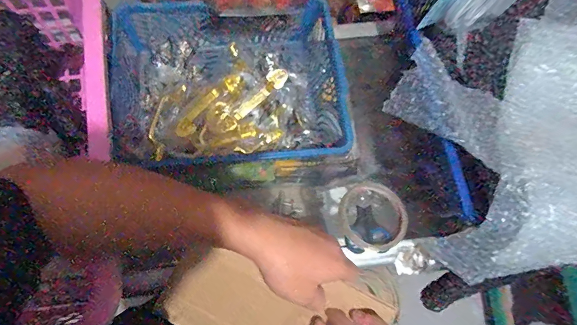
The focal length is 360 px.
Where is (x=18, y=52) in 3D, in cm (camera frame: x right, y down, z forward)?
(-35.7, -14.4, 43.3)

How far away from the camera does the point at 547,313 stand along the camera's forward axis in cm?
126.9

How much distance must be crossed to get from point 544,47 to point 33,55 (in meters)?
0.676

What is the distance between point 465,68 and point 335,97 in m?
0.175

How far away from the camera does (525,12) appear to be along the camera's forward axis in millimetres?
535

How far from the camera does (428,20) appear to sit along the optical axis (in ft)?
1.532

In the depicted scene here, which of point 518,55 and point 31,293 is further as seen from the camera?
point 518,55

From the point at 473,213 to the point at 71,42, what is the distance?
0.542m

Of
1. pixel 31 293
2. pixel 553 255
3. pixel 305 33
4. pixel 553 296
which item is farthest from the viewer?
pixel 553 296

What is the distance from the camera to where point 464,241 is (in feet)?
1.392

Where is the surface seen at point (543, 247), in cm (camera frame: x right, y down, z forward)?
(26.9, 9.3, 41.8)

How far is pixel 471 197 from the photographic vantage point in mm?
422

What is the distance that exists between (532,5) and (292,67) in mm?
329

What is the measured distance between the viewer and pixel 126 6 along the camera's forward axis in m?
0.444

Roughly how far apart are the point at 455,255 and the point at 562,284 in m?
1.108

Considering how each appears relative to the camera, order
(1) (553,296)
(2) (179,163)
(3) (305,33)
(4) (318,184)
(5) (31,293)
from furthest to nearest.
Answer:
(1) (553,296)
(4) (318,184)
(3) (305,33)
(2) (179,163)
(5) (31,293)

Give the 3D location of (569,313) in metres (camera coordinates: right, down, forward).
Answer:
(0.863, 0.474, 1.213)

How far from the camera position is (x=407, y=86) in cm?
47.8

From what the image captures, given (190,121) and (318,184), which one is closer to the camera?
(190,121)

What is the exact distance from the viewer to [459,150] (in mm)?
437

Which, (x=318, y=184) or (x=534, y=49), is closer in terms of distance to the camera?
(x=534, y=49)

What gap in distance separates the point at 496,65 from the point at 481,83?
0.038 metres

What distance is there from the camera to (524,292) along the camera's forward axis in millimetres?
1351
